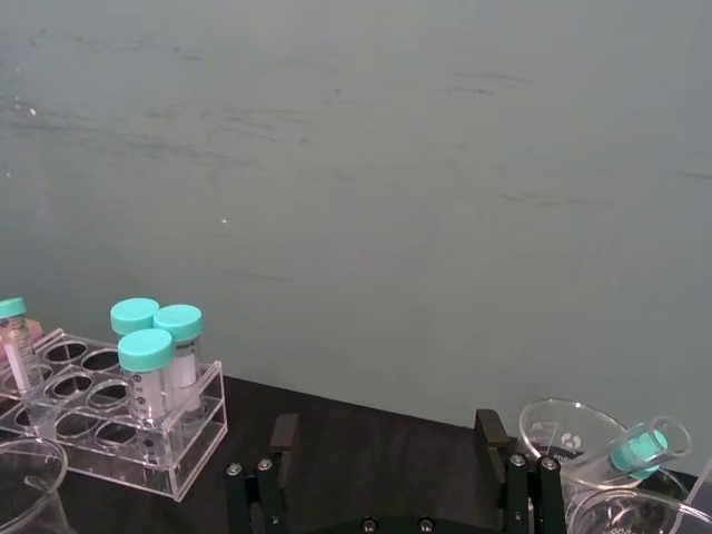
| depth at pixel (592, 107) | 20.5 inches |
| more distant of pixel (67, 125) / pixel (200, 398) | Pixel (67, 125) |
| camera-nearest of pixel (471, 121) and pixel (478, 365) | Pixel (471, 121) |
